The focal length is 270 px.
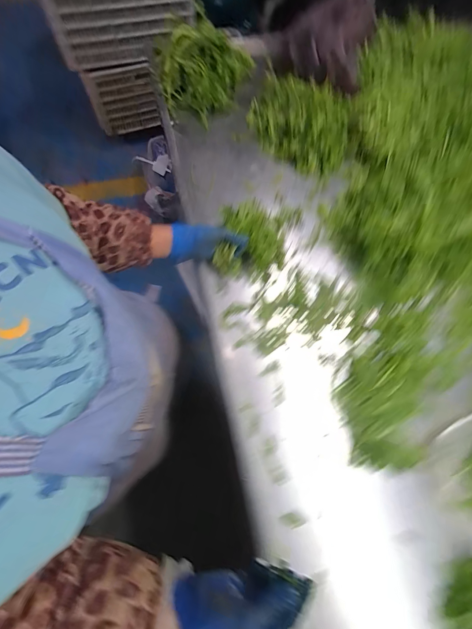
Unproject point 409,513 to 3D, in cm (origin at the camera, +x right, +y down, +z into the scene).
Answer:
(31.5, 36.1, 50.0)

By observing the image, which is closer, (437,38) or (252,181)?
(252,181)

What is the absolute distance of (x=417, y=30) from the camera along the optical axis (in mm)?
763

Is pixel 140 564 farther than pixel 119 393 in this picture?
Yes

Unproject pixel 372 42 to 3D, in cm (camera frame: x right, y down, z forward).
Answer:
(36.3, -72.6, 73.6)

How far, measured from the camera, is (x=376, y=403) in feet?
1.701

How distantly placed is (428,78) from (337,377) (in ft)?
3.021

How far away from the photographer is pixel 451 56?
768mm

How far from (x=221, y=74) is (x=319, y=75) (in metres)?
0.280

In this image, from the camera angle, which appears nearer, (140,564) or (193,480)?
(140,564)

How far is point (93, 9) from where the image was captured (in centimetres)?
109.3

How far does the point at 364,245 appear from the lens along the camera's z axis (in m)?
0.608

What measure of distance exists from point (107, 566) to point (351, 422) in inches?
16.82

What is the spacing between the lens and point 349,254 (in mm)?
631

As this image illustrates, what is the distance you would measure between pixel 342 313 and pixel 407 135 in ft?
1.506

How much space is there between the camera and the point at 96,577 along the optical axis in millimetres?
265

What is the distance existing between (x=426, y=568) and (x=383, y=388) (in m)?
0.303

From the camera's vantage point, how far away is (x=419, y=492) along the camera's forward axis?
510 millimetres

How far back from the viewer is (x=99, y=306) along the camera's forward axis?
25.4 centimetres

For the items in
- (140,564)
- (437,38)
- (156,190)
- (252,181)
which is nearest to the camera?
(140,564)

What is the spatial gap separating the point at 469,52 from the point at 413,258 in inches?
26.28

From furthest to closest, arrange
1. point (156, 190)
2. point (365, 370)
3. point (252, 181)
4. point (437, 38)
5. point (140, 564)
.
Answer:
point (156, 190), point (437, 38), point (252, 181), point (365, 370), point (140, 564)

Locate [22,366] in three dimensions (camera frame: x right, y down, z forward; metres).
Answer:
(-0.157, 0.038, 0.193)
